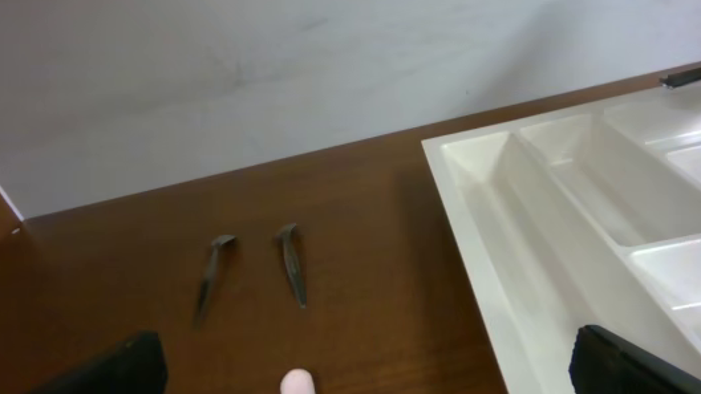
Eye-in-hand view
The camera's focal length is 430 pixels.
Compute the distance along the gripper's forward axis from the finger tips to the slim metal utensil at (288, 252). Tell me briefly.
28.9 centimetres.
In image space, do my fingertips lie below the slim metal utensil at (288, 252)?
Yes.
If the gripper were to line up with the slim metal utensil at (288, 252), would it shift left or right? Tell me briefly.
Left, that's it.
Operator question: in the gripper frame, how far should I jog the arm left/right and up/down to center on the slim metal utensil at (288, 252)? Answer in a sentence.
Move the gripper 8.2 centimetres to the left and 16.3 centimetres down.
